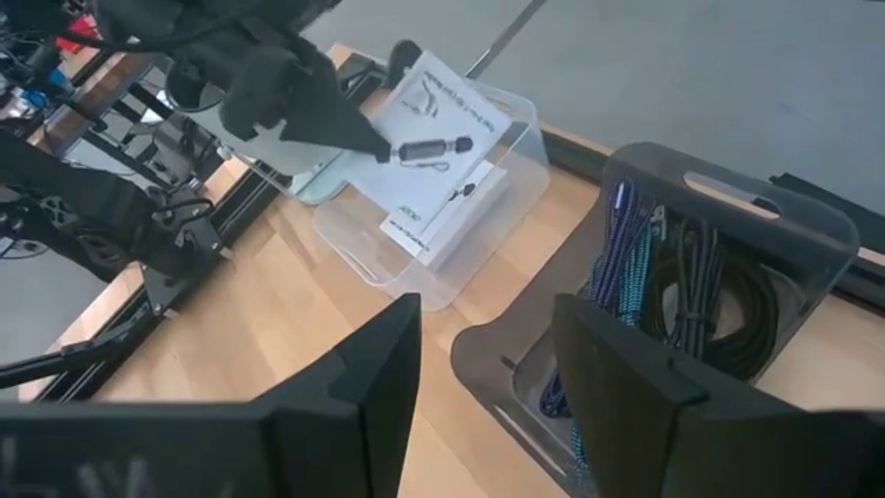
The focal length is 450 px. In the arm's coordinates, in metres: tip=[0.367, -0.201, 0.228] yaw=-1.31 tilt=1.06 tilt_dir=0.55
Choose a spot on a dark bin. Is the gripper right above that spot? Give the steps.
Dark bin: at (719, 220)
Spot straight below the gripper: (630, 475)
Error right in the picture ≈ 0.094 m
Error up in the picture ≈ 0.130 m
Picture right, in the arm's axes = (cos(yaw), sin(yaw)) = (cos(-1.31), sin(-1.31)) = (0.258, -0.966)
Picture up, in the arm's axes = (-sin(yaw), cos(yaw)) = (0.966, 0.258)
Move = error right * picture right + error up * picture up = 0.094 * (0.258, -0.966) + 0.130 * (0.966, 0.258) = (0.150, -0.057) m
New position = tip + move = (0.367, -0.201) + (0.150, -0.057) = (0.517, -0.258) m
Length of the move = sqrt(0.150^2 + (-0.057)^2) = 0.160 m
Lined up (within 0.02 m)? 0.160 >= 0.02, so no
